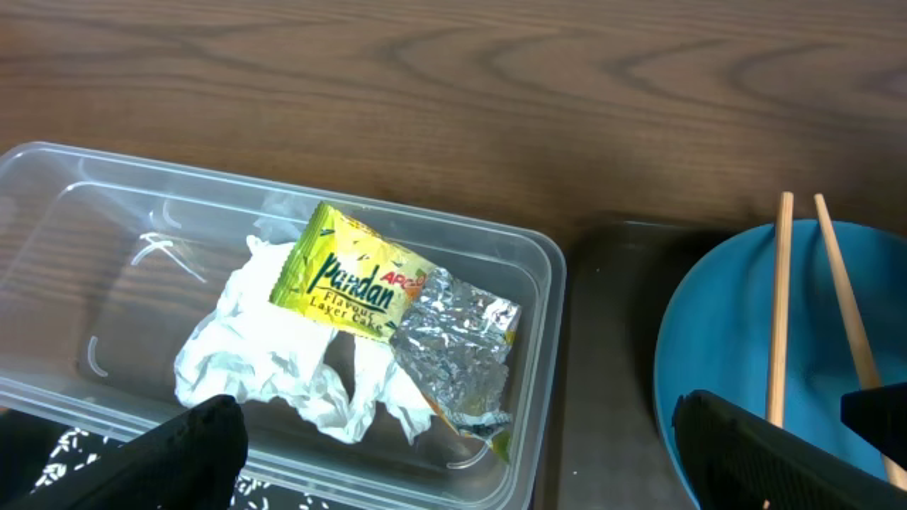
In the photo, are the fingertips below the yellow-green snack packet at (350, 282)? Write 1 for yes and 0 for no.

1.

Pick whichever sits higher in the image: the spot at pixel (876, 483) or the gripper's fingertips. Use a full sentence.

The gripper's fingertips are higher in the image.

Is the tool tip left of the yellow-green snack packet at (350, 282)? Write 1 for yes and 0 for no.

0

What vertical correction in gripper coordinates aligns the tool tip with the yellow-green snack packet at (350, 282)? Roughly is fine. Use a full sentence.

The TCP, moving up or down in the gripper's own frame to center on the yellow-green snack packet at (350, 282), needs to go 5 centimetres down.

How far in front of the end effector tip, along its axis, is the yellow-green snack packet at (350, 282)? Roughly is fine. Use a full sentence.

For the fingertips to be even with the yellow-green snack packet at (350, 282), the arm must advance 14 centimetres.

